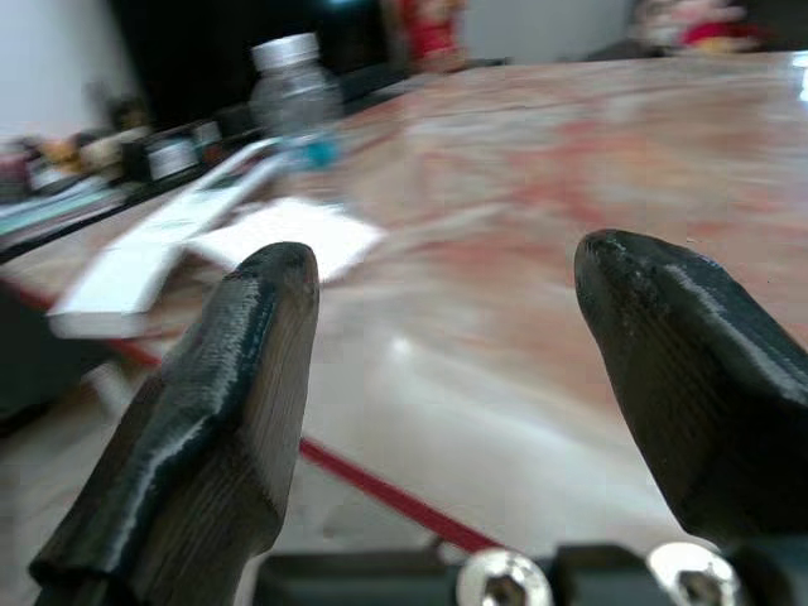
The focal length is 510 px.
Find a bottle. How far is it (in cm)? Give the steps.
Position in the image: (296, 104)
Edge pixels: (294, 36), (299, 195)
Size in pixels = √((299 - 294)² + (195 - 36)²) = 159 px
Actual size ≈ 11.4 cm
Depth = focal length × actual size / size in pixels = 510 × 11.4 / 159 = 36.6 cm
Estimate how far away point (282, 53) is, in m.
0.37
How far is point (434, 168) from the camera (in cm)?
50.1
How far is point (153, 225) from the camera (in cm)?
37.7
